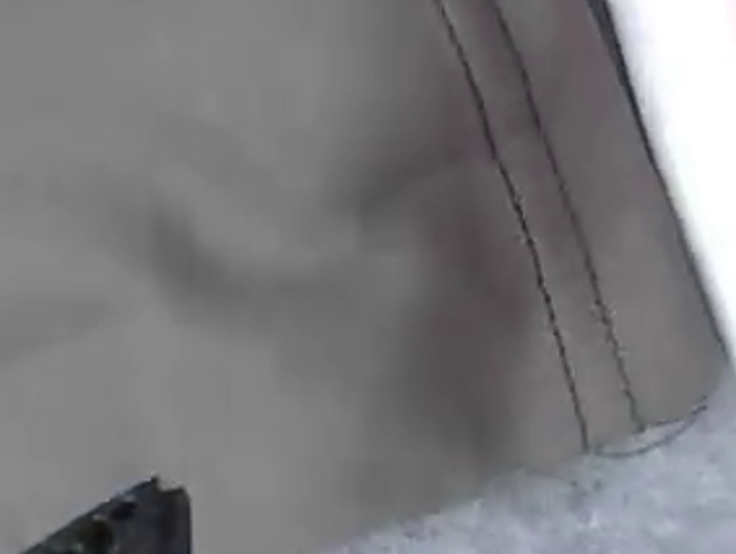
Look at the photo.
Input: I want to know how far the spot at (206, 100) is from the camera. Round it. Use a full sentence.
Output: The estimated depth of the spot at (206, 100) from the camera is 17 cm.
Input: Would the spot at (55, 204) be more than 10 cm from the camera in this shot? Return a boolean.
Output: true
Input: Give the depth of the spot at (120, 105) relative to the camera. Round it. Use a full sentence.
Output: The spot at (120, 105) sits 17 cm from the camera.
Input: What is the Euclidean distance between the spot at (55, 204) and the spot at (446, 243)? Round it. Use a full sentence.
Output: The spot at (55, 204) and the spot at (446, 243) are 6 cm apart.
Input: Distance, the spot at (716, 152) to the spot at (206, 100)? Round it. Use a full sentence.
Output: The distance separating the spot at (716, 152) and the spot at (206, 100) is roughly 7 cm.
Input: What's the depth to the spot at (435, 126)? Round it. Use a full sentence.
Output: From the viewpoint of this photo, the spot at (435, 126) is 17 cm away.
